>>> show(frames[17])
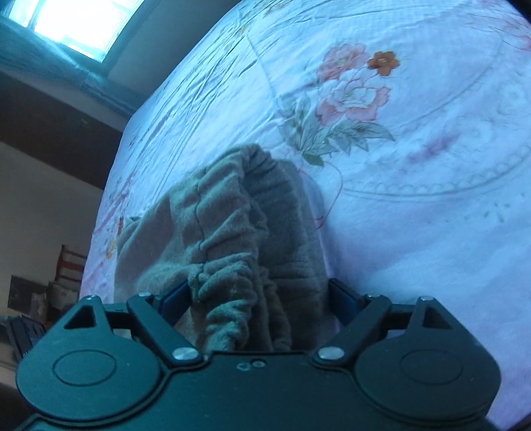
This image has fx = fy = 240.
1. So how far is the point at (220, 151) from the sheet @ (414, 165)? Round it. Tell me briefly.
My estimate is 22 centimeters.
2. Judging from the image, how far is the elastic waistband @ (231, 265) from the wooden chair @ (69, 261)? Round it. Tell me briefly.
That's roughly 241 centimeters.
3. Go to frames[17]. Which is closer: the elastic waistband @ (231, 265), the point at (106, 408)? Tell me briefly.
I'd say the point at (106, 408).
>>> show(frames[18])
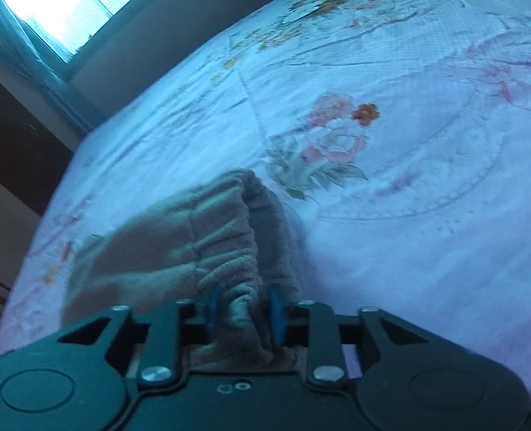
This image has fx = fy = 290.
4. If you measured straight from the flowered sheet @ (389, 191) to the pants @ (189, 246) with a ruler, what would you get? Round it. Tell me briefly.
roughly 15 centimeters
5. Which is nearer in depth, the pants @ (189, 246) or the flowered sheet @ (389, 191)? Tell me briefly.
Pretty sure it's the pants.
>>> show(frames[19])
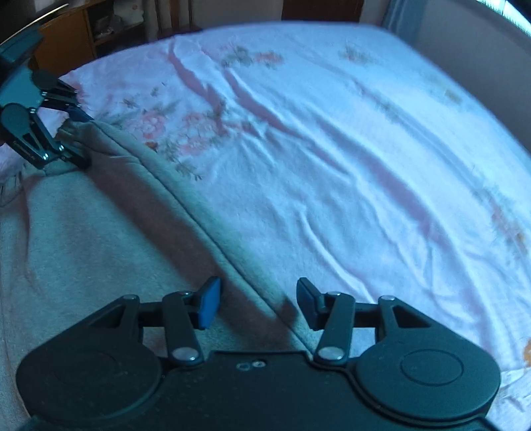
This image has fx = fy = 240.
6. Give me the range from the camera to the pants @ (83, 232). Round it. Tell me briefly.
Roughly 17 centimeters from the viewpoint.
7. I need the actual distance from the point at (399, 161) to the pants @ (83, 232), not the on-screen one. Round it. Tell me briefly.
The distance is about 34 centimeters.
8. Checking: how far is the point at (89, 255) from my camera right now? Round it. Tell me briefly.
About 16 centimeters from the camera.
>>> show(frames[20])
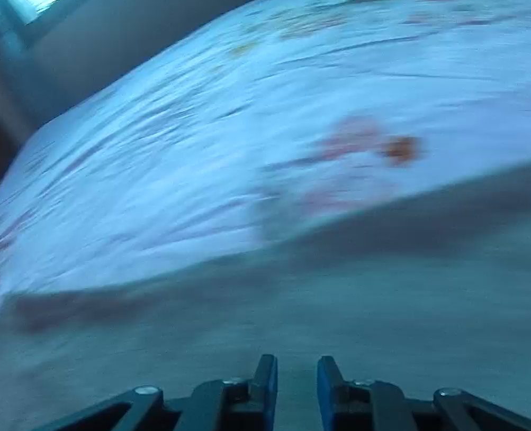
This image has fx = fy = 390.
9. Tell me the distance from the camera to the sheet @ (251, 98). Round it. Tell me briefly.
Its depth is about 47 centimeters.
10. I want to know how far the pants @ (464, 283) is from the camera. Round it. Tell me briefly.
Somewhere near 17 centimeters.
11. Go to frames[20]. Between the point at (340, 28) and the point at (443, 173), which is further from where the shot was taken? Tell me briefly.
The point at (340, 28) lies farther out.
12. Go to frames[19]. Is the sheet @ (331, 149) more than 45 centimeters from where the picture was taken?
No
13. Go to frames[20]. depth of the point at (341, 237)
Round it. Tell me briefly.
It's 23 centimeters away.
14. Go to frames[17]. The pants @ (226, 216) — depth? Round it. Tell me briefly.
The camera is 13 centimeters from the pants @ (226, 216).
